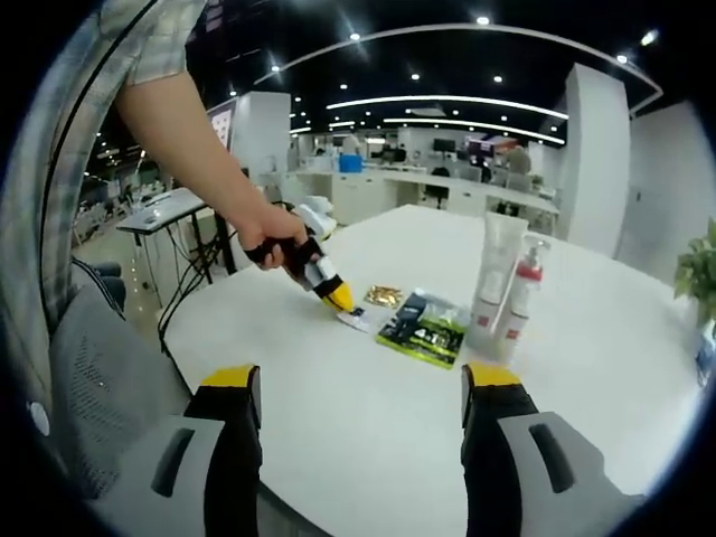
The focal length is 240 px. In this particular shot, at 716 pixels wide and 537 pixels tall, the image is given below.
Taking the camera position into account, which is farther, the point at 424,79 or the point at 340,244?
the point at 424,79

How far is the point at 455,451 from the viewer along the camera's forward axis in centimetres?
17.2

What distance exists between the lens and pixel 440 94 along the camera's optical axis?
3960mm

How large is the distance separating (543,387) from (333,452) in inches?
11.10

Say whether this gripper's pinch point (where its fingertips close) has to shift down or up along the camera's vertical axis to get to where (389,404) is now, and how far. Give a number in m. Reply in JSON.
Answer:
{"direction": "down", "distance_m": 0.106}

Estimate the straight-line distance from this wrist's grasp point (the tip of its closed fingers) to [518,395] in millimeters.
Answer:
79

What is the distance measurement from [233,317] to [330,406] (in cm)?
24.2

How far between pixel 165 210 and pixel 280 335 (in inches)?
15.44

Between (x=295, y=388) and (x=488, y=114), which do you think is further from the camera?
(x=488, y=114)

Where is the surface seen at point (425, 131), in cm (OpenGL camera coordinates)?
(162.0, 330.8, -508.2)

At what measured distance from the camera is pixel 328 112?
506.8cm

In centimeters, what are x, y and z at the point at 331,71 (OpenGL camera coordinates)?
(-54.8, 366.9, -336.6)

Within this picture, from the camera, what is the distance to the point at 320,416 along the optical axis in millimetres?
219

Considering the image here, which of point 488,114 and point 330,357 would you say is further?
point 488,114

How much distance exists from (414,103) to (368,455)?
6219mm

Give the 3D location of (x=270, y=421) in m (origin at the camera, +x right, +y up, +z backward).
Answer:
(-0.100, -0.174, -0.206)

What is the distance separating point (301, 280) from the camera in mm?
362

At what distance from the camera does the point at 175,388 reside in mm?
215

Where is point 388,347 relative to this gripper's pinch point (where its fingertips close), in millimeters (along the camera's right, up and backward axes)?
(29, -63, -194)

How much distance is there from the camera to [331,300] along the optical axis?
0.366 meters

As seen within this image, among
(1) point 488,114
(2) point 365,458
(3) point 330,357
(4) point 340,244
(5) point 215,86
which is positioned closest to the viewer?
(2) point 365,458

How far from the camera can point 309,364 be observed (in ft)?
0.953

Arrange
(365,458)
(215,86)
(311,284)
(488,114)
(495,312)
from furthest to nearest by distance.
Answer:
(488,114) > (215,86) > (311,284) > (495,312) > (365,458)

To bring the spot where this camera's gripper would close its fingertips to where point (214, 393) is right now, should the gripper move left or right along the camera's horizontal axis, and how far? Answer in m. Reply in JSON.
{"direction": "left", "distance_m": 0.070}

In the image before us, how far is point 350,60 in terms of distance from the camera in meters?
2.995

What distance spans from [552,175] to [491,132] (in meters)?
1.832

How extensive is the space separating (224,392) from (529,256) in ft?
1.075
